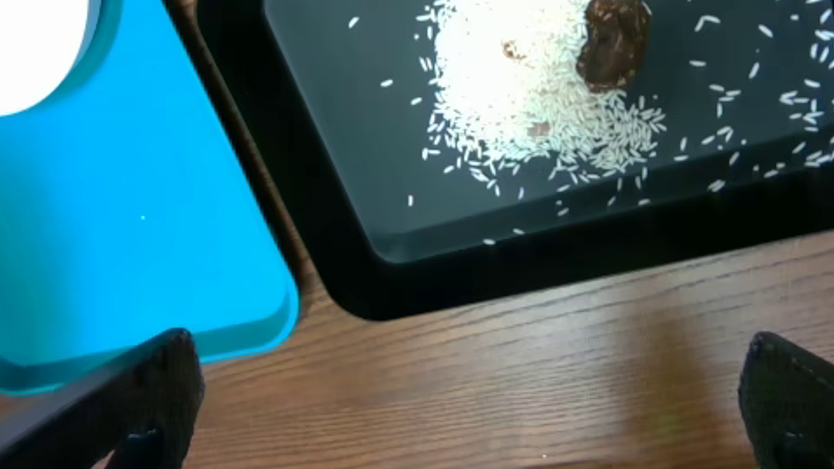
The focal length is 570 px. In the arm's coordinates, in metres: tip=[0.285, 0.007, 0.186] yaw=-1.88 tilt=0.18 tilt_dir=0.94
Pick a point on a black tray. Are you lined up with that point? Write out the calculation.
Black tray: at (428, 276)
Going straight down, the gripper lands at: (537, 84)
Gap right in the picture ≈ -0.056 m
Gap up in the picture ≈ -0.110 m
Picture right, in the arm's axes = (cos(yaw), sin(yaw)) = (cos(-1.88), sin(-1.88)) = (-0.304, -0.953)
Picture up, in the arm's axes = (-sin(yaw), cos(yaw)) = (0.953, -0.304)
Move = gap right × picture right + gap up × picture up = -0.056 × (-0.304, -0.953) + (-0.110) × (0.953, -0.304) = (-0.088, 0.087) m
New position = tip + move = (0.285, 0.007) + (-0.088, 0.087) = (0.197, 0.094) m
Distance to move = √((-0.088)² + 0.087²) = 0.124 m
Lined up (within 0.02 m)? 0.124 ≥ 0.02, so no
